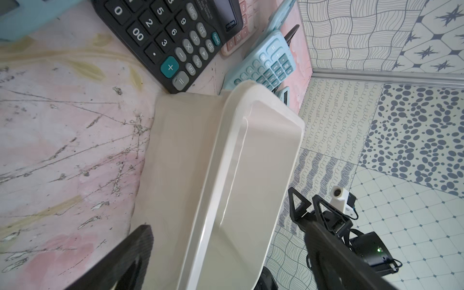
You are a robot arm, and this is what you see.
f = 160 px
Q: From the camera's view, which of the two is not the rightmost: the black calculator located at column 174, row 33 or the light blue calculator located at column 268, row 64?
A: The black calculator.
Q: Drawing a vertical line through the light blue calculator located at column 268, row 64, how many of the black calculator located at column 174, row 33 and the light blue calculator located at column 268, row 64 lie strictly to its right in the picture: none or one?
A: None.
